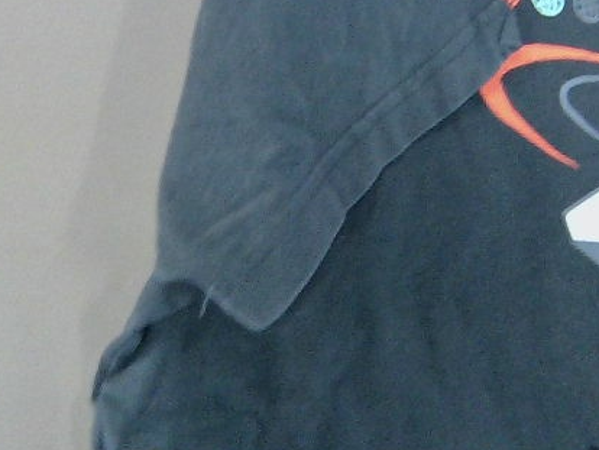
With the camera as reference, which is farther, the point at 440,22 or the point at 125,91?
the point at 440,22

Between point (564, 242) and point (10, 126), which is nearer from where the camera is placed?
point (10, 126)

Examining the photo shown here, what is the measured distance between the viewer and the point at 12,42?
0.823 ft

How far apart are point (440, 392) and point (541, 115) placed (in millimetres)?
133

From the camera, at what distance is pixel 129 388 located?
225mm

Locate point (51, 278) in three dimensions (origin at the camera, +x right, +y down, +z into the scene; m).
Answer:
(-0.082, 0.018, 0.228)

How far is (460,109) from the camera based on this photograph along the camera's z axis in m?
0.291

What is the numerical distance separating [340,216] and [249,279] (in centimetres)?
4.4

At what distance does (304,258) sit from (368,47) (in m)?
0.092

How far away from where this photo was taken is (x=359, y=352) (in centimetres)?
25.9

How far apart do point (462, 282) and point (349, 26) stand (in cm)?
11.5

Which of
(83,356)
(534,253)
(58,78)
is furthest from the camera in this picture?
(534,253)

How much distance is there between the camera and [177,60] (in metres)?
0.265

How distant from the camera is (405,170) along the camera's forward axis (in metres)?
0.278

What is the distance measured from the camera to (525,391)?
0.885 feet

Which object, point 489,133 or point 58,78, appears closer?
point 58,78

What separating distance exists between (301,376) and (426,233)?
0.078 metres

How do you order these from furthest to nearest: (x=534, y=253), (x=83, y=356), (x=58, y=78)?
1. (x=534, y=253)
2. (x=58, y=78)
3. (x=83, y=356)

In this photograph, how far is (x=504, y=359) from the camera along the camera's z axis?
27.2 cm

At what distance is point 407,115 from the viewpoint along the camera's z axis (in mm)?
273

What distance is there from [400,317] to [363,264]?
2.6 centimetres

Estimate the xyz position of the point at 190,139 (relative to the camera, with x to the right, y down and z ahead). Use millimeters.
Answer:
(-39, -31, 244)

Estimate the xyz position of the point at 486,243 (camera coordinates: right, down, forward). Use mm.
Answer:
(79, 8, 280)
